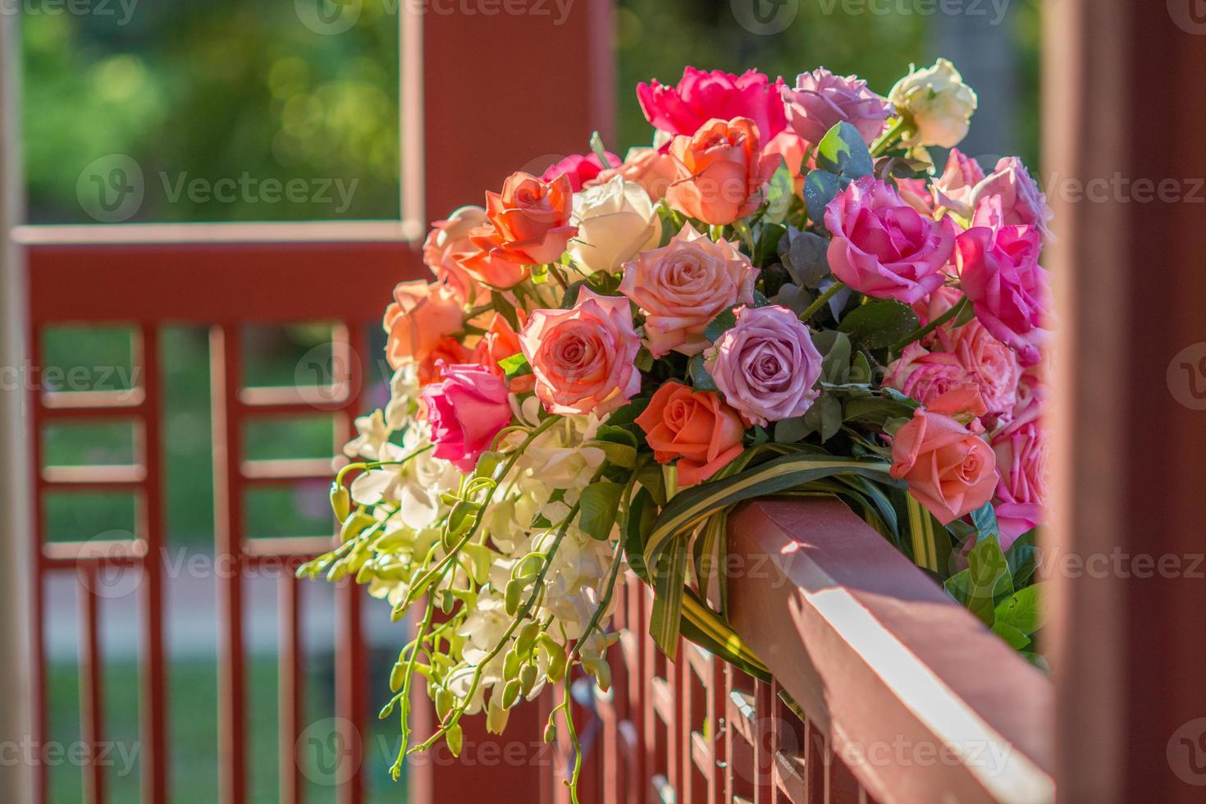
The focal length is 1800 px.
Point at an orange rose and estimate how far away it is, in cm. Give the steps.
Pixel: (946, 456)
Endpoints: (943, 395), (949, 522)
Span in pixels = sqrt((949 - 943)^2 + (522 - 395)^2) = 127 px
Real span ≈ 6.6 cm
Depth = focal length * real span / span in pixels = 1800 * 6.6 / 127 = 93.5 cm
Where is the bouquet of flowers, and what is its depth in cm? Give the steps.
Pixel: (698, 379)
Endpoints: (300, 572), (1042, 198)
Span in pixels = sqrt((1042 - 300)^2 + (572 - 198)^2) = 831 px
Real span ≈ 46.7 cm
Depth = focal length * real span / span in pixels = 1800 * 46.7 / 831 = 101.2 cm
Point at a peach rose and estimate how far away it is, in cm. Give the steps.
Pixel: (687, 288)
Endpoints: (646, 320), (737, 251)
Span in pixels = sqrt((737 - 646)^2 + (320 - 251)^2) = 114 px
Real span ≈ 6.2 cm
Depth = focal length * real span / span in pixels = 1800 * 6.2 / 114 = 97.9 cm
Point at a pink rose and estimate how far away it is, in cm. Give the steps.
Pixel: (713, 102)
Endpoints: (638, 100), (782, 102)
Span in pixels = sqrt((782 - 638)^2 + (102 - 100)^2) = 144 px
Real span ≈ 8.7 cm
Depth = focal length * real span / span in pixels = 1800 * 8.7 / 144 = 108.7 cm
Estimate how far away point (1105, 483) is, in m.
0.621
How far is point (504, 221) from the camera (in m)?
1.013
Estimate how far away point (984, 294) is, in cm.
98.9
